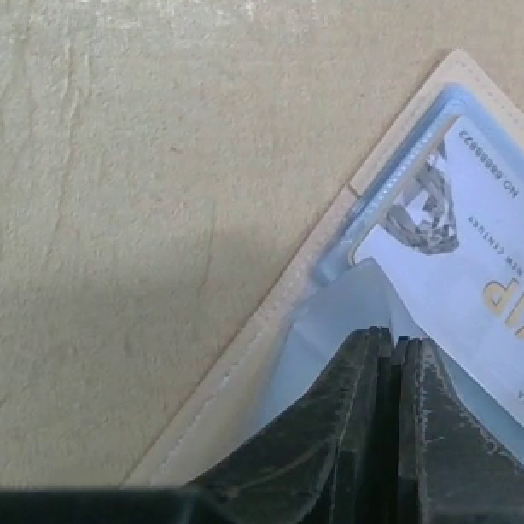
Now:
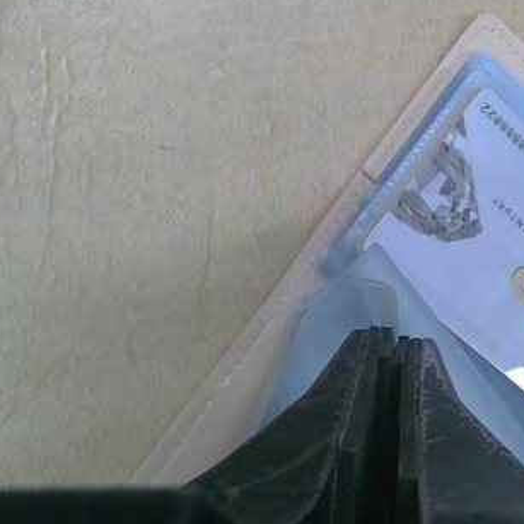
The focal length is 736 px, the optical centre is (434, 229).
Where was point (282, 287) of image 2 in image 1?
[275, 294]
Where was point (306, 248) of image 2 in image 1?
[299, 259]
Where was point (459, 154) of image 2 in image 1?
[440, 174]
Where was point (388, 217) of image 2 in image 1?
[377, 229]
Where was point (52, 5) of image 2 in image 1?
[79, 3]
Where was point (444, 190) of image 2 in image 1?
[427, 206]
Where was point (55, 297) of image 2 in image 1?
[59, 285]
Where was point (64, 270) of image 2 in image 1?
[70, 259]
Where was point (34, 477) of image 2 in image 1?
[23, 467]
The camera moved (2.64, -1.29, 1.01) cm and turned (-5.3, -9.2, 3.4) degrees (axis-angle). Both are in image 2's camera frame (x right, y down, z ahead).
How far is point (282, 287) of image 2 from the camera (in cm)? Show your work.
Same point in image 1: (275, 294)
Lens distortion: small
With the camera's turn undone = (275, 294) rotated by (5.3, 9.2, -3.4) degrees = (398, 231)
Parallax in x = 398 - 282 = 116 px
Pixels from centre = 398 - 434 = -36 px
Depth = (focal length · move right - pixels from centre · move ahead) / parallax = (736 · 2.64 - (-36) · 1.01) / 116 = (1943.04 - (-36.36)) / 116 = 1979.4 / 116 = 17.1 cm
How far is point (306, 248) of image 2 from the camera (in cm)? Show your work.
Same point in image 1: (299, 259)
Lens distortion: small
With the camera's turn undone = (299, 259) rotated by (5.3, 9.2, -3.4) degrees = (419, 195)
Parallax in x = 419 - 306 = 113 px
Pixels from centre = 419 - 434 = -15 px
Depth = (focal length · move right - pixels from centre · move ahead) / parallax = (736 · 2.64 - (-15) · 1.01) / 113 = (1943.04 - (-15.15)) / 113 = 1958.19 / 113 = 17.3 cm
